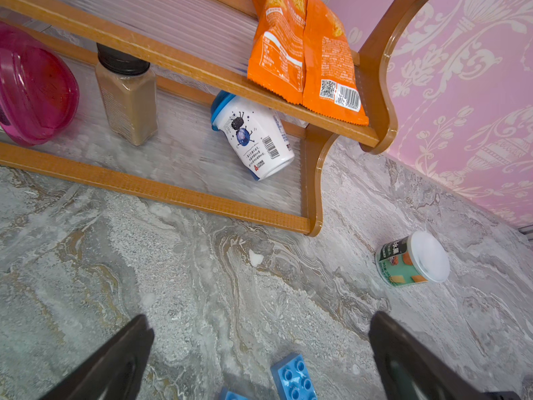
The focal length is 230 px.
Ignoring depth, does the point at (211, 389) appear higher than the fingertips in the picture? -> No.
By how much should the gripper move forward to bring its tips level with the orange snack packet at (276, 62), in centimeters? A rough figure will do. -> Something like 15 centimeters.
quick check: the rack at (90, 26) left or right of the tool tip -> Easy: left.
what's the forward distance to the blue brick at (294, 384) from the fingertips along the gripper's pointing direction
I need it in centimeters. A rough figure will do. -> I'd say 6 centimeters.
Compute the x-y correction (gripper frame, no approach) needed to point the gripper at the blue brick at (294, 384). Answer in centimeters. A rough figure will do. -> In the gripper's own frame, pointing the fingers straight at the blue brick at (294, 384) calls for a shift of 3 centimeters right and 18 centimeters down.
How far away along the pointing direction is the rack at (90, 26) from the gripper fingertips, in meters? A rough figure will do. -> About 0.13 meters, forward only.
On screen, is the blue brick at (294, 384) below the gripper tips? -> Yes.
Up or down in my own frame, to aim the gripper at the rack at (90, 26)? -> For pointing at the rack at (90, 26), the required vertical shift in the gripper's frame is up.
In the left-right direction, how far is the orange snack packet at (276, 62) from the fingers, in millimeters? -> Looks like 12 millimeters right.
